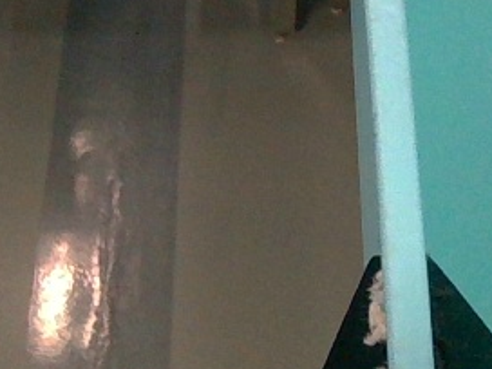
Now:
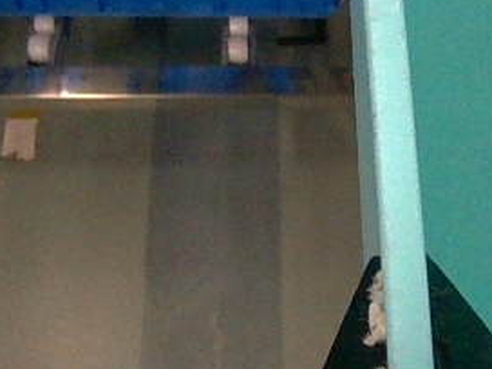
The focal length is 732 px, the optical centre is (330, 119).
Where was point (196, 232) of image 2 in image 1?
[101, 92]
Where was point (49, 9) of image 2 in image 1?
out of view
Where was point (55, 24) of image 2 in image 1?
out of view
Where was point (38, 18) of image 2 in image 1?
out of view
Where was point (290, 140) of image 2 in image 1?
[196, 14]
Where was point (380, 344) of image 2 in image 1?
on the gripper
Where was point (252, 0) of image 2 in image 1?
out of view
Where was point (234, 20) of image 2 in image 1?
out of view
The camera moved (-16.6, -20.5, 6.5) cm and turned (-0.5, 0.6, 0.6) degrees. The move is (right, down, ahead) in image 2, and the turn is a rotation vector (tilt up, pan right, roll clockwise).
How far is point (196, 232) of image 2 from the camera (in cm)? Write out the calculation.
Same point in image 1: (101, 92)
Lens distortion: small
Corrected for the turn = (101, 92) rotated by (0.5, -0.6, -0.6) degrees = (92, 88)
Parallax in y = 88 − 232 = -144 px
Pixels from centre = 88 − 119 = -31 px
Depth = (focal length × move down − pixels from centre × move ahead) ÷ parallax = (732 × (-20.5) − (-31) × 6.5) ÷ (-144) = (-15006 − (-201.5)) ÷ (-144) = -14804.5 ÷ (-144) = 102.8 cm
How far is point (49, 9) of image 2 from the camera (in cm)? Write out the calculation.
Same point in image 1: out of view, so can't triangulate
Depth by eye ≈ 85.5 cm
